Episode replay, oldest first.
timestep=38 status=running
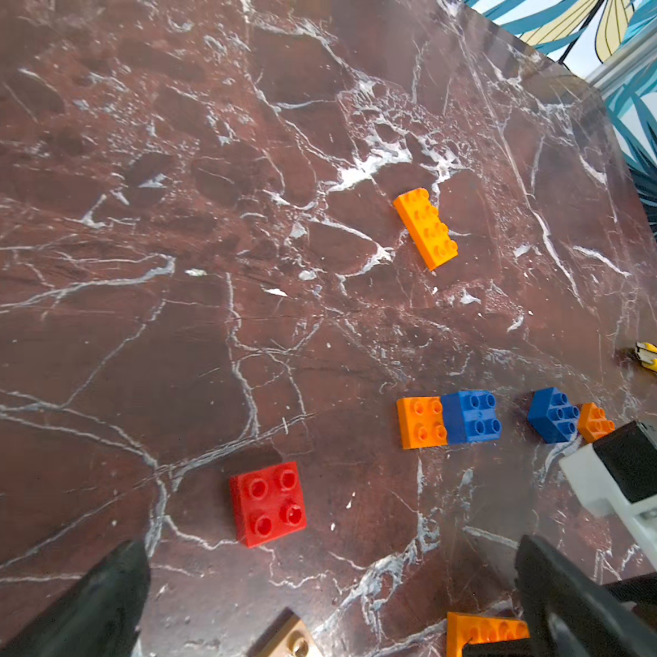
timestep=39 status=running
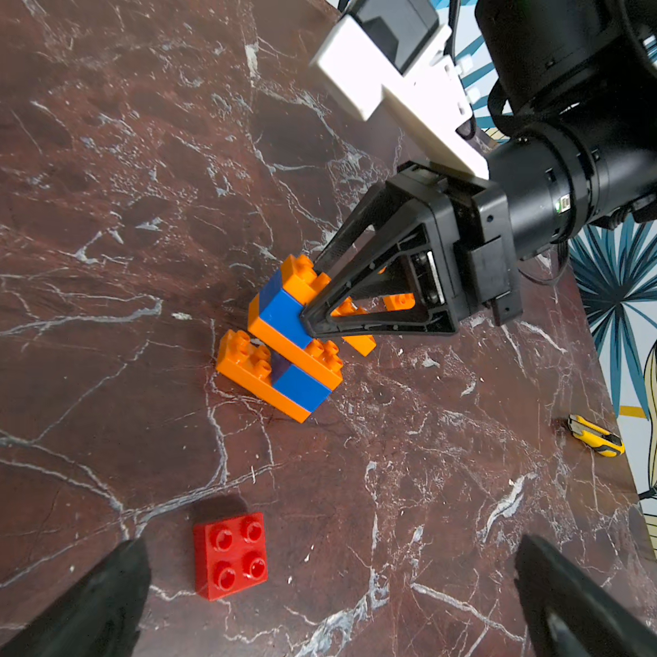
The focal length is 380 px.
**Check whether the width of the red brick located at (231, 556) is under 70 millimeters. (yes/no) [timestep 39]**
yes

